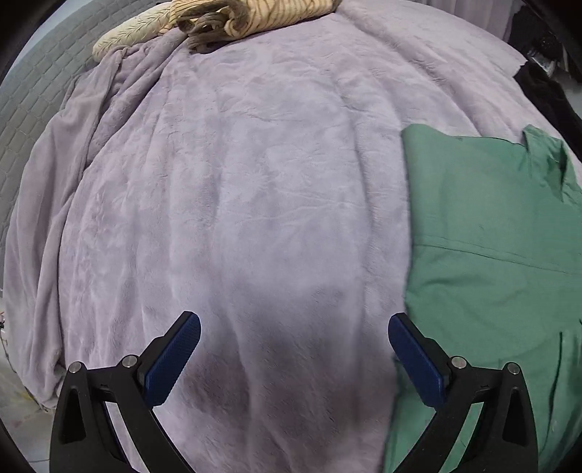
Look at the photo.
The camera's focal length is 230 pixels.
Query: How far are the surface at [153, 223] and the surface at [416, 418] from each other?
Result: 287 millimeters.
Query: camera-to-surface at [153, 223] minus camera-to-surface at [399, 325]?
Result: 108 millimeters.
Query: How far does the camera sit from the surface at [243, 220]?
Result: 193 millimeters.
Query: What's the range from the camera to the surface at [276, 267]?
Result: 174 millimeters.
Query: From where this photo was taken, how far away is the surface at [416, 418]?
Result: 100 millimeters.
